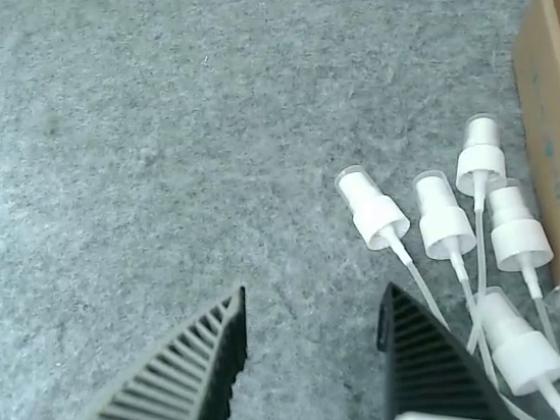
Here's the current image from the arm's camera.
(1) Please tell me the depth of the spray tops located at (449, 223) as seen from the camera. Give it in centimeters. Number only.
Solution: 19.1
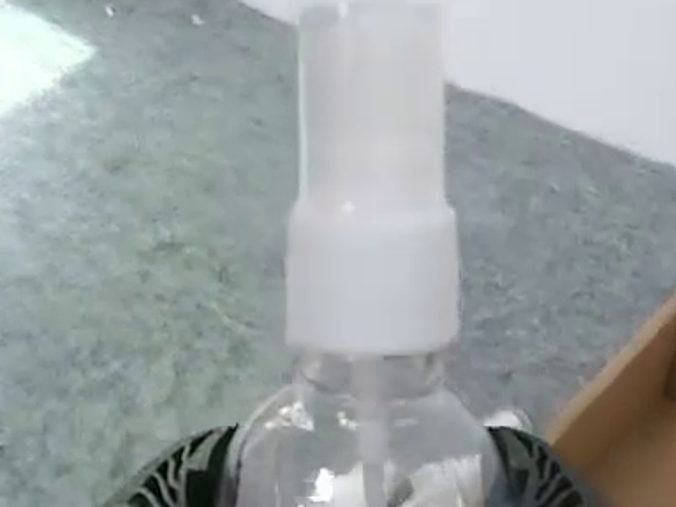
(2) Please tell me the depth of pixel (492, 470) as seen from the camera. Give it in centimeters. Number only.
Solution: 11.0
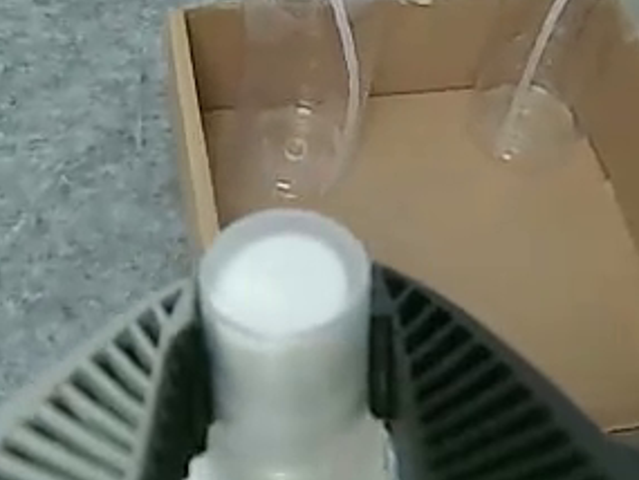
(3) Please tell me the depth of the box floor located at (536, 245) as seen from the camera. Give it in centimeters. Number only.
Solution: 34.0
